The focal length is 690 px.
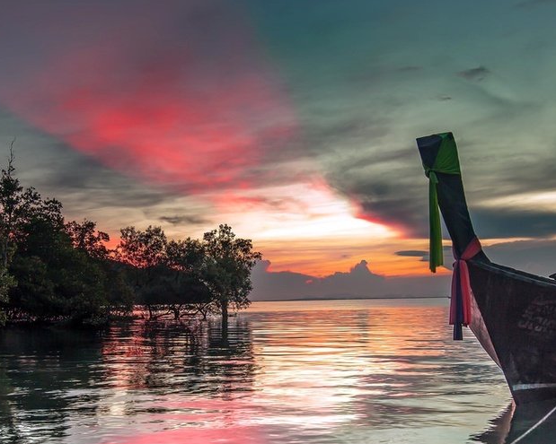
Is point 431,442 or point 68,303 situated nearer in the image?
point 431,442

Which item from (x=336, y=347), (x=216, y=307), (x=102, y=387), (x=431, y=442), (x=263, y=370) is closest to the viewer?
(x=431, y=442)

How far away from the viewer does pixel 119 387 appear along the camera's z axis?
1927cm

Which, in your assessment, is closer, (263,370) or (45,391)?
(45,391)

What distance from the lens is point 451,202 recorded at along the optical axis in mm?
15481

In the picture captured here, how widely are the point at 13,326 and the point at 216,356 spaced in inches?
1511

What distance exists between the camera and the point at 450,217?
1563 centimetres

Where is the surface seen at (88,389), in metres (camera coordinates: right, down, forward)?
(-5.39, 4.78, 18.85)

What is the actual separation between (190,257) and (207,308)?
626 centimetres

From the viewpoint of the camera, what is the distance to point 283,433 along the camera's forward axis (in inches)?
489

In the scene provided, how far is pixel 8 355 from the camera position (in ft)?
103

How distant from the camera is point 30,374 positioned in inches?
913

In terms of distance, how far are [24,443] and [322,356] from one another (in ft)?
67.1

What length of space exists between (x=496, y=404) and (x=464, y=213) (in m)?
4.84

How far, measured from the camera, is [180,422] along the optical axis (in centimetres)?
1361

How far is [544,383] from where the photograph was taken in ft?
55.0

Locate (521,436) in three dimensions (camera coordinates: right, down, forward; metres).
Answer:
(4.36, 3.89, 12.49)

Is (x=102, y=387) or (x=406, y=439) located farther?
(x=102, y=387)

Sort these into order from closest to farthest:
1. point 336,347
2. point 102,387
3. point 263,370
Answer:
point 102,387 < point 263,370 < point 336,347

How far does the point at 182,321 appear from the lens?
256 ft

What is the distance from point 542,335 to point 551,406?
1.65m

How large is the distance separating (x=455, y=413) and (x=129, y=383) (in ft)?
32.7

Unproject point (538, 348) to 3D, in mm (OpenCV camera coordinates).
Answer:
(6076, 3019, 16505)
